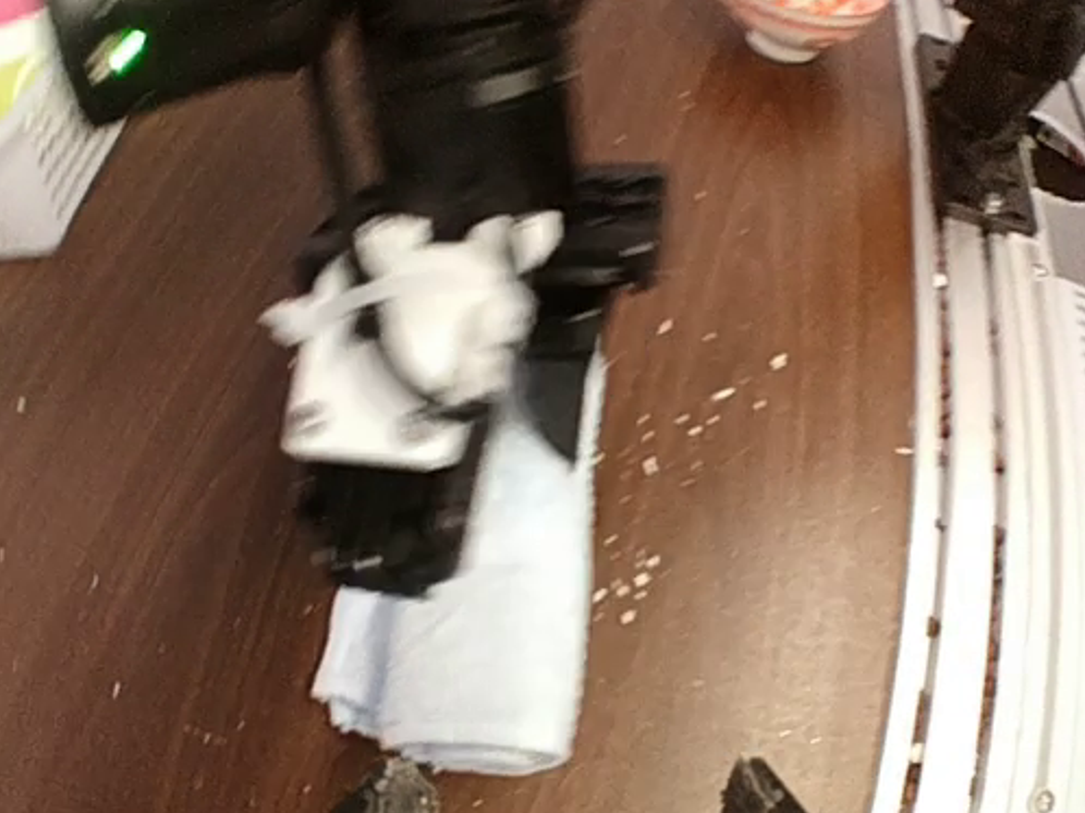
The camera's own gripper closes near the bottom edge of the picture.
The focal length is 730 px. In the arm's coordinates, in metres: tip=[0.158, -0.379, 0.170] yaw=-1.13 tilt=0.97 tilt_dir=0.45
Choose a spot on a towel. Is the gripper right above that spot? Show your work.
Towel: pixel (460, 678)
Going straight down, the gripper lands at: (569, 810)
Offset right in the image ≈ -0.031 m
Offset up in the image ≈ 0.036 m
Image right, in the arm's axes = (cos(yaw), sin(yaw)) = (cos(-1.13), sin(-1.13)) = (0.427, -0.904)
Image up, in the arm's axes = (-sin(yaw), cos(yaw)) = (0.904, 0.427)
Move = offset right * image right + offset up * image up = -0.031 * (0.427, -0.904) + 0.036 * (0.904, 0.427) = (0.019, 0.043) m
Target = tip + move = (0.158, -0.379) + (0.019, 0.043) = (0.177, -0.336) m
Distance to move = sqrt(0.019^2 + 0.043^2) = 0.047 m
Lined up (within 0.02 m)? 0.047 >= 0.02, so no
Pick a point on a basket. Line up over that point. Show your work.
Basket: pixel (1, 199)
Going straight down, the gripper lands at: (569, 810)
Offset right in the image ≈ -0.285 m
Offset up in the image ≈ 0.236 m
Image right, in the arm's axes = (cos(yaw), sin(yaw)) = (cos(-1.13), sin(-1.13)) = (0.427, -0.904)
Image up, in the arm's axes = (-sin(yaw), cos(yaw)) = (0.904, 0.427)
Move = offset right * image right + offset up * image up = -0.285 * (0.427, -0.904) + 0.236 * (0.904, 0.427) = (0.092, 0.358) m
Target = tip + move = (0.158, -0.379) + (0.092, 0.358) = (0.250, -0.021) m
Distance to move = sqrt(0.092^2 + 0.358^2) = 0.370 m
Lined up before the move (within 0.02 m)? 0.370 >= 0.02, so no
